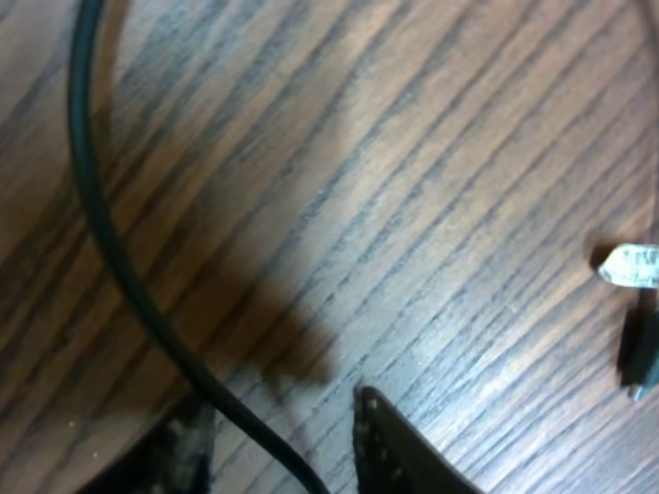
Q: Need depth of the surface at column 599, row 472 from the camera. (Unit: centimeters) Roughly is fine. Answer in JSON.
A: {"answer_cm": 14}
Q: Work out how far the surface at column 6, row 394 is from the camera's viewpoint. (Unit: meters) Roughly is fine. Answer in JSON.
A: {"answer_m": 0.09}
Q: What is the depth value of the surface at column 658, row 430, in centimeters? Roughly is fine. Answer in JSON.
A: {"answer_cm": 14}
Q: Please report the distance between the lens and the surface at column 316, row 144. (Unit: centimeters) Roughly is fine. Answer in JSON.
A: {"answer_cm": 9}
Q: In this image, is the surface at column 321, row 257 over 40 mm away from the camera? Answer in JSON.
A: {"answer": true}
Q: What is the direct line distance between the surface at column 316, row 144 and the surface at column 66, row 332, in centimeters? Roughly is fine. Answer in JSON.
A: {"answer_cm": 6}
